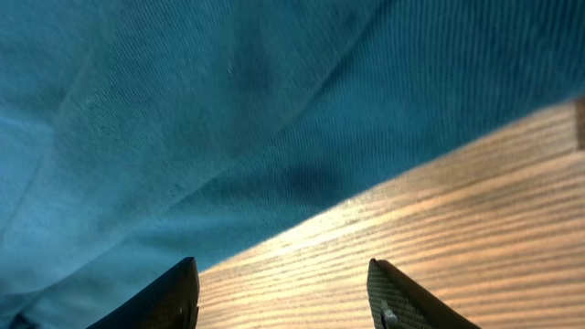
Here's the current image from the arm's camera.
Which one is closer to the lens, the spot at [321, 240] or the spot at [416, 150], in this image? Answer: the spot at [416, 150]
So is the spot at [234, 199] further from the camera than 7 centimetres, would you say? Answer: yes
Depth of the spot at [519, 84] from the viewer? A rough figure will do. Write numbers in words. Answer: eight centimetres
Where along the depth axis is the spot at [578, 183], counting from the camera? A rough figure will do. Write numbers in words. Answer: nine centimetres
